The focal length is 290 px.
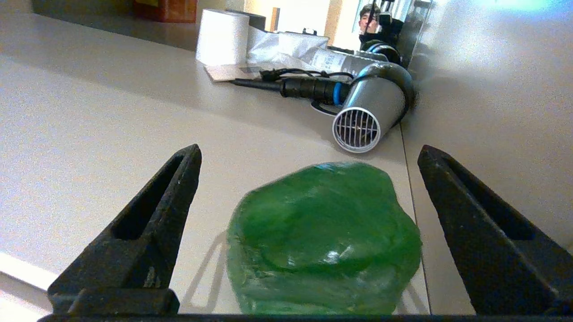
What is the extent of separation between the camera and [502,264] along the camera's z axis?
74 millimetres

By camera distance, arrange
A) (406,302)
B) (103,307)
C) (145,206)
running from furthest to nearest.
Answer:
(406,302)
(145,206)
(103,307)

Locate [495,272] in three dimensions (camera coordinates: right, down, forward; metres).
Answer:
(0.055, 0.029, 0.076)

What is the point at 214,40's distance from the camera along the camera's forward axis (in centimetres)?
52.6

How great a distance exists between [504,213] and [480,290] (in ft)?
0.077

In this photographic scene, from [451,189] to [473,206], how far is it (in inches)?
0.47

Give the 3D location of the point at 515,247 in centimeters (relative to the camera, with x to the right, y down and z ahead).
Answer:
(5.7, 2.2, 7.2)

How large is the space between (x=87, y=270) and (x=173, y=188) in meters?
0.033

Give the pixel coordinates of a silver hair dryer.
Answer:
(371, 112)

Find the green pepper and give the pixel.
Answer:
[324, 241]

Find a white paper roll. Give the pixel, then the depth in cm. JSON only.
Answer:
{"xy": [222, 36], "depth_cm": 52.1}

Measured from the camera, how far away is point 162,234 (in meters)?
0.080

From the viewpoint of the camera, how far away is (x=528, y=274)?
66 mm

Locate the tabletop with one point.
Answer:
(89, 112)

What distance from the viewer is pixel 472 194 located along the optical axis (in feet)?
0.304

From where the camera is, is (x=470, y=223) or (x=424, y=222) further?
(x=424, y=222)

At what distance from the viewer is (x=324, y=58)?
531 millimetres

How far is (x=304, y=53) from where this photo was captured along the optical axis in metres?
0.547

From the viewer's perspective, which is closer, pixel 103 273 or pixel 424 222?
pixel 103 273

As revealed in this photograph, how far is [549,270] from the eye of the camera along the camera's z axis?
0.065 m

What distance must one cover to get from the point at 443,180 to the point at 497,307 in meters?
0.042
